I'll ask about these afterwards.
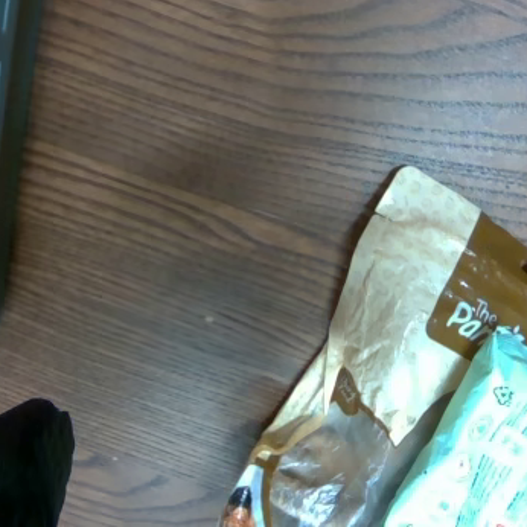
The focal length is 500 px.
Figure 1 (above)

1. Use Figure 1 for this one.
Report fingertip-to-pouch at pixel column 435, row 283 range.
141 mm.
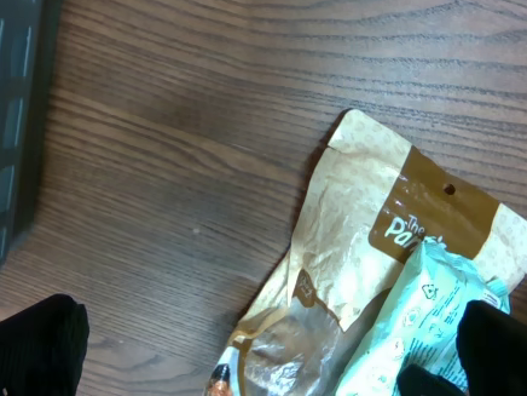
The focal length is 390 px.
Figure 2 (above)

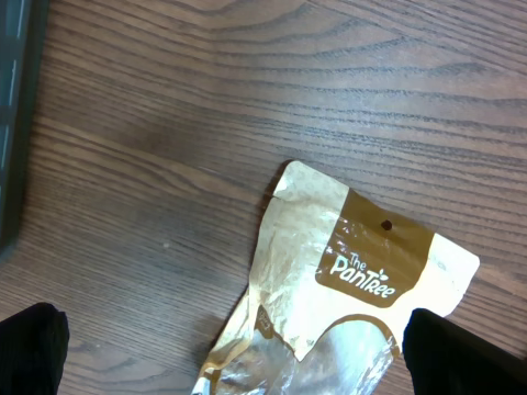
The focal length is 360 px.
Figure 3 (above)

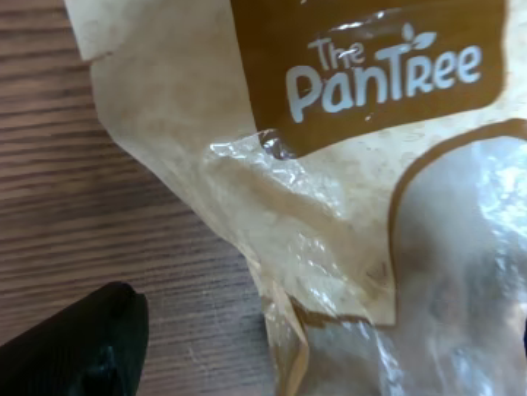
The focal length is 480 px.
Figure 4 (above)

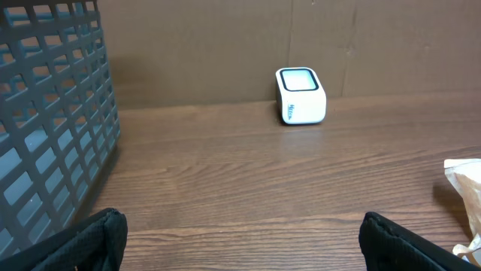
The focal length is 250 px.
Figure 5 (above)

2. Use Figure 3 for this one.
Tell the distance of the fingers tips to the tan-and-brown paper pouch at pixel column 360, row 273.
158 mm.
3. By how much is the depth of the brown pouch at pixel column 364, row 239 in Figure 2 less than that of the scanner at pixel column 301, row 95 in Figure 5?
265 mm.
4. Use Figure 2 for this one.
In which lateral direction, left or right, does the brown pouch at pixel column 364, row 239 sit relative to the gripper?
Right.
